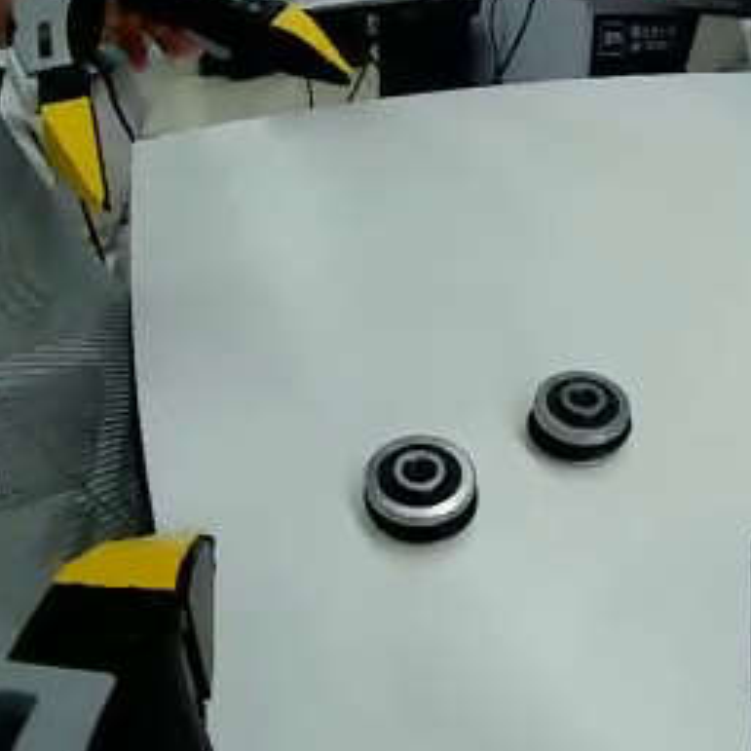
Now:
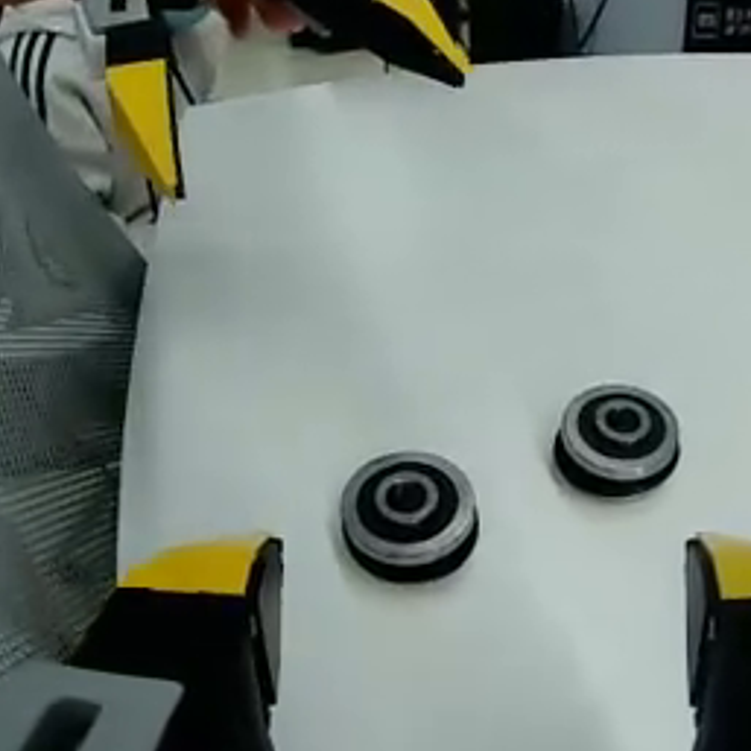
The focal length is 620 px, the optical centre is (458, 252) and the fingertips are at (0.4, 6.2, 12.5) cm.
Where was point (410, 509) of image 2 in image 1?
[423, 480]
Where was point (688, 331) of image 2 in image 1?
[626, 327]
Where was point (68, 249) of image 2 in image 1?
[57, 277]
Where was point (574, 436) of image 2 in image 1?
[545, 413]
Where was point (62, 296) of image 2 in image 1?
[53, 322]
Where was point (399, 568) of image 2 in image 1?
[417, 529]
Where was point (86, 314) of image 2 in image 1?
[73, 338]
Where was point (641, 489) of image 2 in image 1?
[603, 452]
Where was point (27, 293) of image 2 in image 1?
[24, 320]
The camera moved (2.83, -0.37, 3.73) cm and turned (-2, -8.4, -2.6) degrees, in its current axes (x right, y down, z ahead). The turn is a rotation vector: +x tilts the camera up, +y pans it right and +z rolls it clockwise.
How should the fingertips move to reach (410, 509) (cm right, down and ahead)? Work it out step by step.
In image 1: (423, 480)
Lens distortion: significant, but it mostly cancels in the depth
Without the rotation = (423, 480) rotated by (2, 8.4, 2.6) degrees = (504, 456)
Disparity in x = 504 - 410 = 94 px
Pixels from centre = 504 - 458 = 46 px
Depth = (focal length * move right - pixels from centre * move ahead) / disparity = (620 * 2.83 - 46 * 3.73) / 94 = (1754.6 - 171.58) / 94 = 1583.02 / 94 = 16.8 cm
Right of the camera ~ -1.4 cm
Down from the camera ~ 7.4 cm
Offset = (right, down, depth) - fingertips = (-1.4, 7.4, 16.8) - (0.4, 6.2, 12.5) = (-1.8, 1.2, 4.3) cm
Would closing now pinch that exact spot? no
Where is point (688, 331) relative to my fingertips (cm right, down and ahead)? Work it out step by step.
In image 1: (626, 327)
Lens distortion: too large to triangulate
Estimated depth ~ 27.4 cm
Right of the camera ~ 10.7 cm
Down from the camera ~ 3.7 cm
Offset = (right, down, depth) - fingertips = (10.7, 3.7, 27.4) - (0.4, 6.2, 12.5) = (10.3, -2.5, 14.9) cm
Would closing now pinch that exact spot? no
